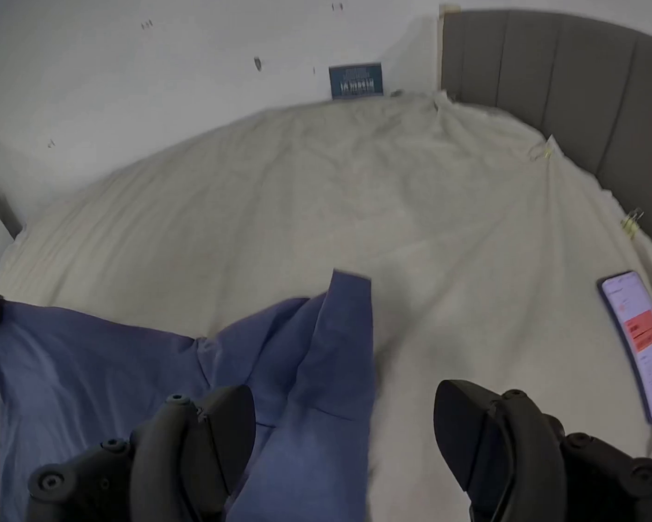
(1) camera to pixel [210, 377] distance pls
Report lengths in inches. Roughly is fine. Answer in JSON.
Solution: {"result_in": 6}
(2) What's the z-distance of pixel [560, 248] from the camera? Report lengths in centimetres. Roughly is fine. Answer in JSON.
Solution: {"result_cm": 20}
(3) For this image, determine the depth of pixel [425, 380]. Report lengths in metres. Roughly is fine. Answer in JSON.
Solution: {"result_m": 0.16}
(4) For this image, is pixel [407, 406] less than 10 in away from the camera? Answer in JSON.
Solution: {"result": true}
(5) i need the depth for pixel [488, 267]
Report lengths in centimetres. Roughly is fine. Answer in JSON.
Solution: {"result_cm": 21}
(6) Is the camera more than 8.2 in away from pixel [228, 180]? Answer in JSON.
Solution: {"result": true}
